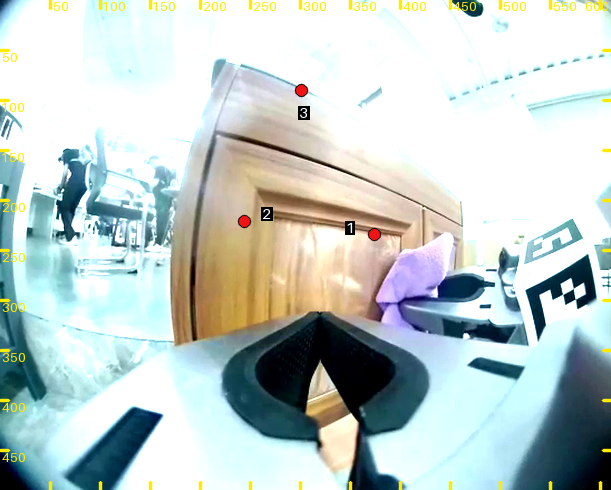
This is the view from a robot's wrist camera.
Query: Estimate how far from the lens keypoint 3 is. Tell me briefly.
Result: Maybe 12.0 cm.
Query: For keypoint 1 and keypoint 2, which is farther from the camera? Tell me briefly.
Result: Keypoint 1 is further.
